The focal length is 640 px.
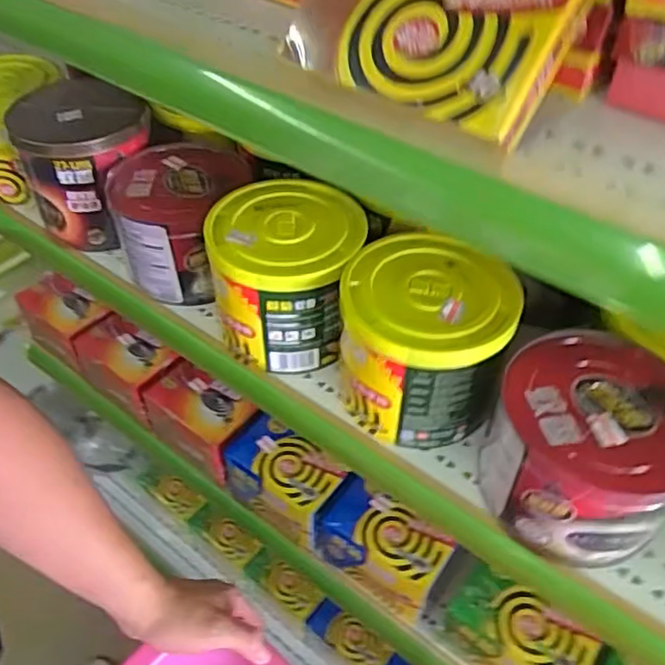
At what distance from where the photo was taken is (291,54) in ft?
1.13

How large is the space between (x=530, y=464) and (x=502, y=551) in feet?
0.31

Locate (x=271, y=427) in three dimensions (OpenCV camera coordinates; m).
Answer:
(-0.075, 0.117, 0.790)

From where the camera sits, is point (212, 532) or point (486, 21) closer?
point (486, 21)

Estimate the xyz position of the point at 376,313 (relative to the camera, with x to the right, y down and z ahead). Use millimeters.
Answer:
(32, -14, 469)

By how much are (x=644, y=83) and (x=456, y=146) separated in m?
0.11

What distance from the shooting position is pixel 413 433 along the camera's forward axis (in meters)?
0.51

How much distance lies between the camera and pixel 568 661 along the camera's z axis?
609 millimetres

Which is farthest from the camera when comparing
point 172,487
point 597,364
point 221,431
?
point 172,487

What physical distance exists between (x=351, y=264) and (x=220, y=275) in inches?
4.17

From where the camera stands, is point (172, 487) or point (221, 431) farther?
point (172, 487)

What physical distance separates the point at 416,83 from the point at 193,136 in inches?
16.30

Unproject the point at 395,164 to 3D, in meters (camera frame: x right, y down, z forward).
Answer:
(0.031, -0.083, 0.319)

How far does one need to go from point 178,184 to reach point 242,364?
183mm

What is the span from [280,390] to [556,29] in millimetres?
363

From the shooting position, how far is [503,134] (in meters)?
0.29

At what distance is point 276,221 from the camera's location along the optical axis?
1.784 feet

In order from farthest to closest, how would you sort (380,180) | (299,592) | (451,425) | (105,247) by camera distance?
(299,592) > (105,247) > (451,425) > (380,180)

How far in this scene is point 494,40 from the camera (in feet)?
0.95

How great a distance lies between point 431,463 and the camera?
51.6cm

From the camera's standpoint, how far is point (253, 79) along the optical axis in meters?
0.36

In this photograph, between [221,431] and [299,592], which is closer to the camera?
[221,431]

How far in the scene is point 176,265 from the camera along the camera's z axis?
0.59m
